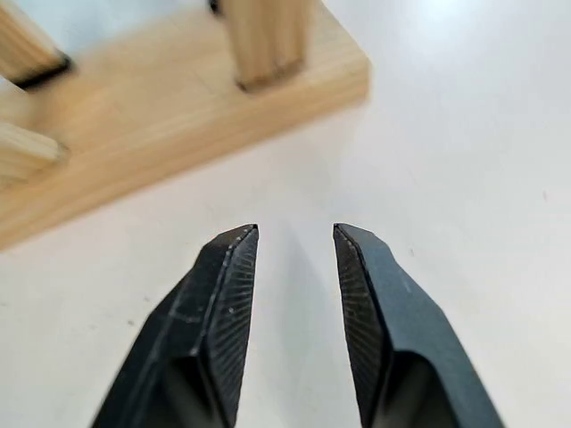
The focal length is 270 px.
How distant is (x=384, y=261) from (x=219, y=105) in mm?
137

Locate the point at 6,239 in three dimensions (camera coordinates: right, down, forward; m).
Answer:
(-0.187, 0.012, 0.175)

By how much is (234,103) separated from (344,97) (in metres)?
0.07

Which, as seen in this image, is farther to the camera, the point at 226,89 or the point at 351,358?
the point at 226,89

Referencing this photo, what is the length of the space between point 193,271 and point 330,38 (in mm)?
169

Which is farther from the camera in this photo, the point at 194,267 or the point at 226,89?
the point at 226,89

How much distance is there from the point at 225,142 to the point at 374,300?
0.14 m

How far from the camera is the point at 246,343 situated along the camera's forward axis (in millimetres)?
74

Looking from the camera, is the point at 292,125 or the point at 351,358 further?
the point at 292,125

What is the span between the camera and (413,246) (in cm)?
13.1

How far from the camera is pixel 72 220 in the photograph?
18.0 cm

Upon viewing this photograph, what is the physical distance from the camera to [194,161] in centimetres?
17.3

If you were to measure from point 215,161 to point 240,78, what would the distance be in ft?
0.17

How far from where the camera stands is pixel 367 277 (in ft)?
0.21

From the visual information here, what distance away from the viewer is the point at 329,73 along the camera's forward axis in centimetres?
15.9

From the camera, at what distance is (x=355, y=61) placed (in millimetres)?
160

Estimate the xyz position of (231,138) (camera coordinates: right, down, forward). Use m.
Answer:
(-0.038, -0.052, 0.169)

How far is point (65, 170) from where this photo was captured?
0.16 metres

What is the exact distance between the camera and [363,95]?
17.5cm

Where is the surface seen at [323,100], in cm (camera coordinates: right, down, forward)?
(1.9, -7.5, 16.8)
